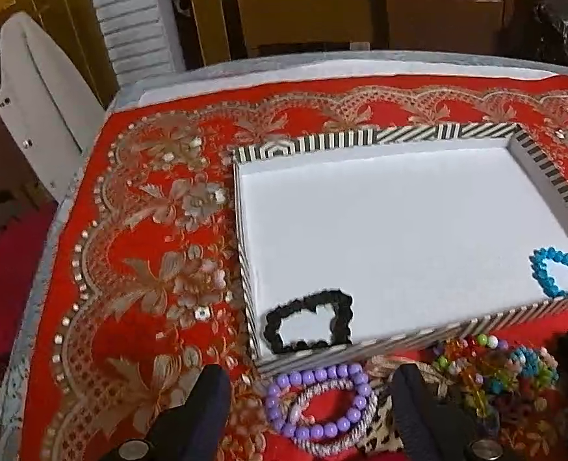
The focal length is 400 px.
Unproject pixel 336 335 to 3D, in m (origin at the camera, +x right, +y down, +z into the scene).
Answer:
(0.038, 0.077, 0.286)

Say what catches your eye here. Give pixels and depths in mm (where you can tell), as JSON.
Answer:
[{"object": "blue bead bracelet", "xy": [563, 269]}, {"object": "purple bead bracelet", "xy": [319, 398]}, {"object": "striped-rim white tray", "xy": [436, 136], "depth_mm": 410}, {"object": "black scrunchie", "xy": [309, 321], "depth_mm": 300}]

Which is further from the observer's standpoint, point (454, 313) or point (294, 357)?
point (454, 313)

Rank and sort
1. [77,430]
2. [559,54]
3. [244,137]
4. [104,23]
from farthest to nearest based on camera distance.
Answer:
[104,23], [559,54], [244,137], [77,430]

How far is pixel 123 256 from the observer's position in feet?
1.207

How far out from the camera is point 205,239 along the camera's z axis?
372 mm

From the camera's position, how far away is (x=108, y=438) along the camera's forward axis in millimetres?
252

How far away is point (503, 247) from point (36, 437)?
0.446 m

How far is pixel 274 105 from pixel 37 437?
0.466m

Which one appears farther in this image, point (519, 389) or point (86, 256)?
point (86, 256)

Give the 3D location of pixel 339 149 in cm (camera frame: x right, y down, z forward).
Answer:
(5.7, -8.6, 41.2)

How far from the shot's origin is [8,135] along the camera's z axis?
0.787 meters

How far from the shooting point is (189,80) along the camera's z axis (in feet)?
1.964

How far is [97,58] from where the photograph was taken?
1.016 meters

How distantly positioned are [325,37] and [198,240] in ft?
2.710

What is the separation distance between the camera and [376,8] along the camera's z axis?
89.9 cm

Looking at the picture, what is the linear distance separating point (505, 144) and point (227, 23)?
881mm

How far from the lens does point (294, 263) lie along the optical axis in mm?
339
